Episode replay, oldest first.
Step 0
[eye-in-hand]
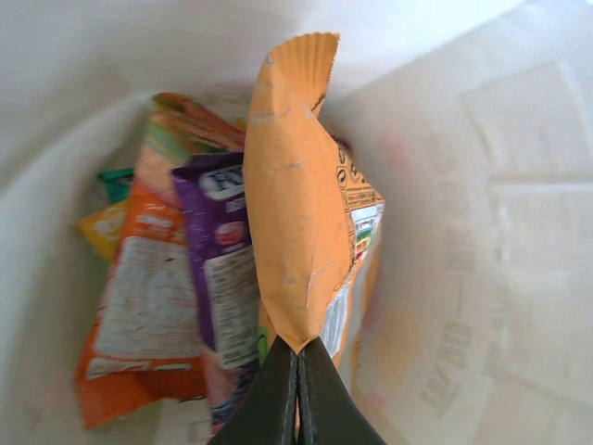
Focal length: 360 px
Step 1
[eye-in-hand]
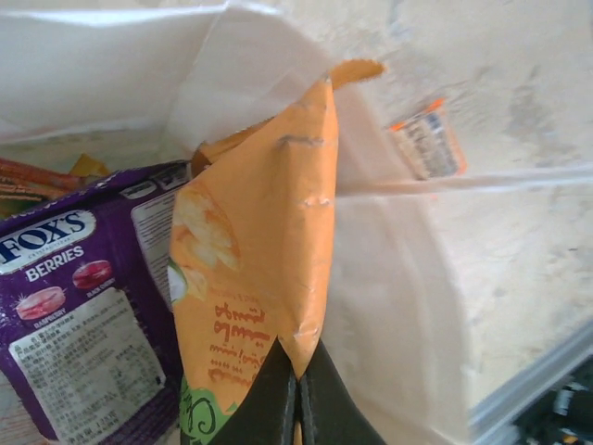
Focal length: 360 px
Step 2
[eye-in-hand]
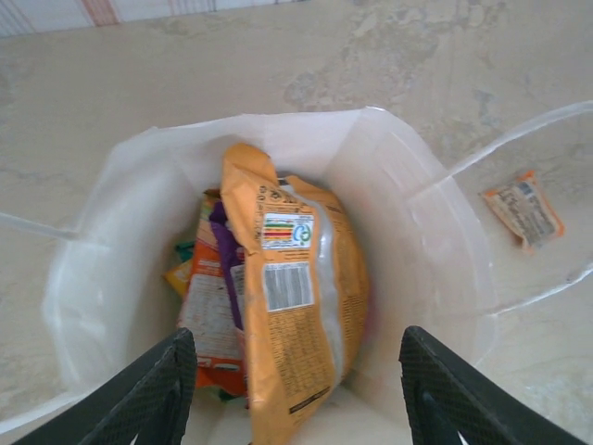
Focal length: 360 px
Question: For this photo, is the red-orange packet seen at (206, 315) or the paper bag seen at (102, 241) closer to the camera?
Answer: The nearer one is the paper bag.

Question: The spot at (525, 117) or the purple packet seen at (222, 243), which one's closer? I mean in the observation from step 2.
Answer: That's the purple packet seen at (222, 243).

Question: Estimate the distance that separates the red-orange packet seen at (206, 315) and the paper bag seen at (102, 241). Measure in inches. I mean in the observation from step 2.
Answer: It's about 4.5 inches.

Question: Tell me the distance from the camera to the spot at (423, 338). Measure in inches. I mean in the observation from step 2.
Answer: That's 3.2 inches.

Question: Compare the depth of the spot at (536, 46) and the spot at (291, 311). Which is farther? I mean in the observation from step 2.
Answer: I think the spot at (536, 46).

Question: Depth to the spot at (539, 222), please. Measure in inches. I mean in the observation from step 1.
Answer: 19.9 inches, roughly.

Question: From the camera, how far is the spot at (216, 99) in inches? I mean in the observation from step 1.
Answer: About 12.8 inches from the camera.

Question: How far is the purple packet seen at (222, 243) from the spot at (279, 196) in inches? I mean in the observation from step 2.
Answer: Approximately 2.7 inches.

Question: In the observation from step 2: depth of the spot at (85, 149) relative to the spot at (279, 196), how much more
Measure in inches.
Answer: by 8.2 inches

